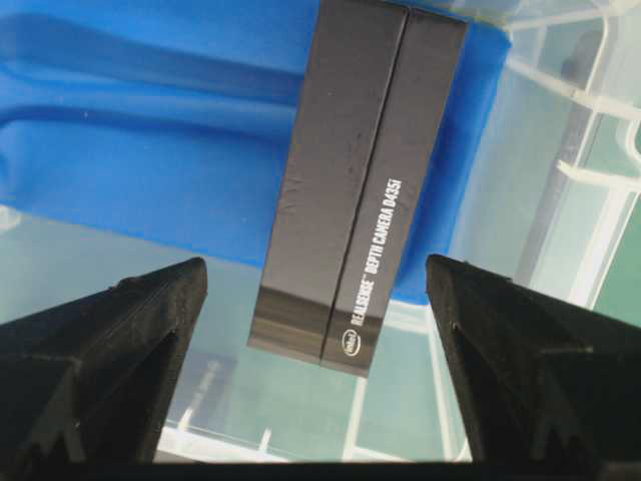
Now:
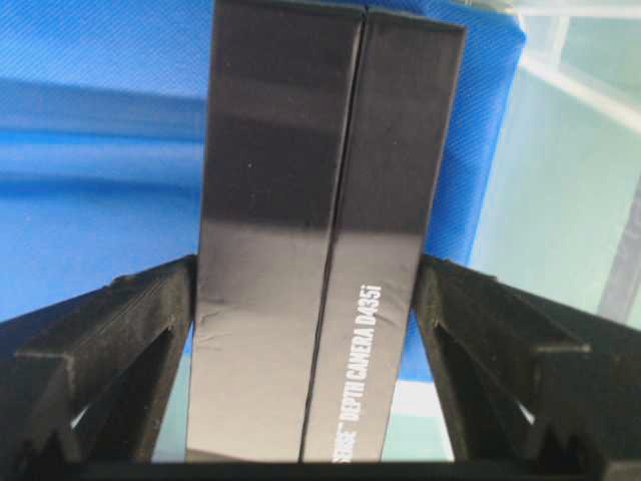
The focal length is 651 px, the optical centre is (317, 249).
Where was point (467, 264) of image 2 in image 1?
[459, 208]
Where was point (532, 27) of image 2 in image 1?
[515, 37]
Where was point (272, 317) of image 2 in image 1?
[319, 192]
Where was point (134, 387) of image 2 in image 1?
on the gripper
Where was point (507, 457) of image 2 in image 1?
on the gripper
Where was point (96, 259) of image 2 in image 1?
[188, 184]
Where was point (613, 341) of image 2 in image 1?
on the gripper
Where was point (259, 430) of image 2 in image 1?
[301, 273]
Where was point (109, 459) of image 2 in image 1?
on the gripper
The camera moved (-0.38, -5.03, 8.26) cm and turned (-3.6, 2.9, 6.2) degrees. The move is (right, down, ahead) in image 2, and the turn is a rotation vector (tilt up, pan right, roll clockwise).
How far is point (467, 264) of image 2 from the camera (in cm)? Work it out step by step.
Match in image 1: (459, 208)
Lens distortion: small
With the camera's turn undone = (459, 208) rotated by (3.6, -2.9, -6.2) degrees = (418, 154)
Disparity in y = 154 - 264 = -110 px
Pixels from centre = 154 - 249 = -95 px
Depth = (focal length * move down - pixels from centre * move ahead) / disparity = (651 * (-5.03) - (-95) * 8.26) / (-110) = (-3274.53 - (-784.7)) / (-110) = -2489.83 / (-110) = 22.6 cm
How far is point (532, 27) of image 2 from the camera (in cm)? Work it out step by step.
Match in image 1: (515, 37)
Lens distortion: small
With the camera's turn undone = (515, 37) rotated by (3.6, -2.9, -6.2) degrees = (457, -25)
Disparity in x = 457 - 532 = -75 px
Pixels from centre = 457 - 317 = 140 px
Depth = (focal length * move right - pixels from centre * move ahead) / disparity = (651 * (-0.38) - 140 * 8.26) / (-75) = (-247.38 - 1156.4) / (-75) = -1403.78 / (-75) = 18.7 cm
